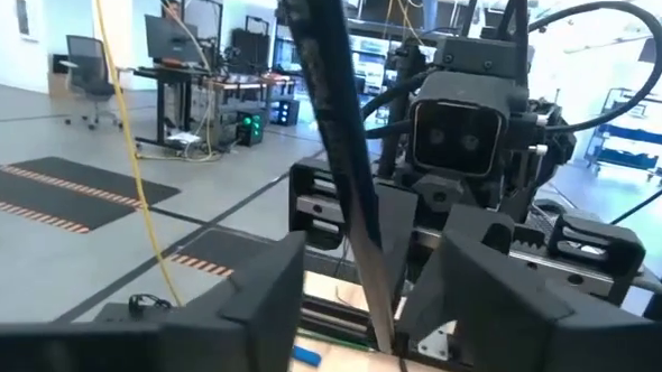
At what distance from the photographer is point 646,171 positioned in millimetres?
4603

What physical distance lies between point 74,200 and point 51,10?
4103 millimetres

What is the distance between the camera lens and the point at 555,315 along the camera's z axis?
0.191ft

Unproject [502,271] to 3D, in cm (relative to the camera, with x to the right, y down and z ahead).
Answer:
(3.6, 1.8, 7.5)

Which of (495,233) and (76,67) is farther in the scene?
(76,67)

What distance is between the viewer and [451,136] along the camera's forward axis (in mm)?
191

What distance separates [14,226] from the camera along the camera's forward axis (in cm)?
235.6

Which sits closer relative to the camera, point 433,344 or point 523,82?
point 523,82

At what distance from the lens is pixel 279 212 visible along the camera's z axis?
3167 mm

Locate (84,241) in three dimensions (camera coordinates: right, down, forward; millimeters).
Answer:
(-1552, 351, 2317)

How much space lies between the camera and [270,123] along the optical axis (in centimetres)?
613.0

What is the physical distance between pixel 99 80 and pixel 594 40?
6326 millimetres

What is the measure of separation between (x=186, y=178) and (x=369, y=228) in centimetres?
374.8

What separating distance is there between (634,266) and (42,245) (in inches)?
110.15

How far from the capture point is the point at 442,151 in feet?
0.647

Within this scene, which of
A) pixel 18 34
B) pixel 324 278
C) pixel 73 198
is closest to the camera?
pixel 324 278

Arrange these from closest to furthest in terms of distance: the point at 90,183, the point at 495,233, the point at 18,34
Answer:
the point at 495,233 → the point at 90,183 → the point at 18,34

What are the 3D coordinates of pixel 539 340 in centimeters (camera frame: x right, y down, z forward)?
(3.6, 2.7, 6.1)

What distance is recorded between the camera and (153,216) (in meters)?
2.772

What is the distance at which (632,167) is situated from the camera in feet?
15.259

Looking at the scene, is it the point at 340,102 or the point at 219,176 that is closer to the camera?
the point at 340,102

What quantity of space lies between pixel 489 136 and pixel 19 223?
3063 millimetres

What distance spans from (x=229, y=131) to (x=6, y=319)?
3.372 metres
